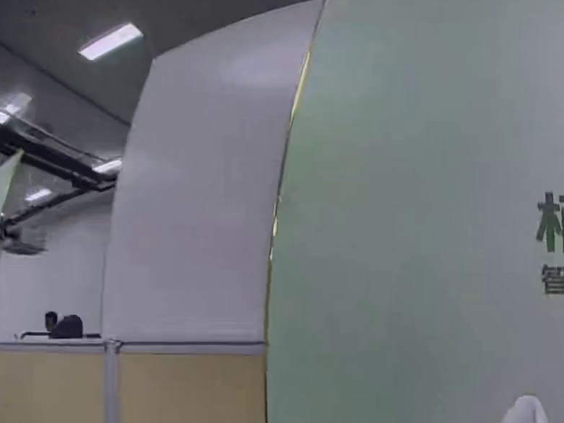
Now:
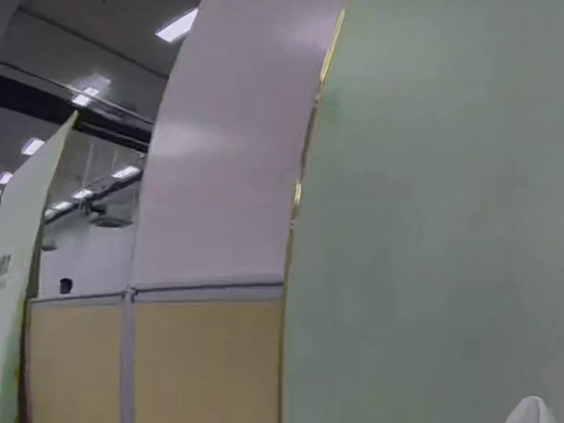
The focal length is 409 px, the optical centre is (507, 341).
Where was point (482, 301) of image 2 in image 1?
[402, 348]
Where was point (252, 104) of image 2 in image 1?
[220, 178]
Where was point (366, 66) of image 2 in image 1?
[316, 163]
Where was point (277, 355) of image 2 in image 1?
[254, 384]
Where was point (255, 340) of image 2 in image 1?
[235, 373]
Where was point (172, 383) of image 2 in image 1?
[155, 407]
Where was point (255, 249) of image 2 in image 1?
[231, 303]
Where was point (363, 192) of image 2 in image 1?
[318, 268]
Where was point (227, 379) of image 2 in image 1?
[210, 403]
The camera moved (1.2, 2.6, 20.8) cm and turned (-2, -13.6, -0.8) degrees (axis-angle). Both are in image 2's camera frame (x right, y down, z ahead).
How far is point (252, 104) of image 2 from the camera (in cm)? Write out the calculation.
Same point in image 1: (220, 178)
Lens distortion: too large to triangulate
Depth ~ 44.5 cm
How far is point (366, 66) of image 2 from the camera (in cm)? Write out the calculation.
Same point in image 1: (316, 163)
Lens distortion: too large to triangulate
Depth ~ 40.4 cm
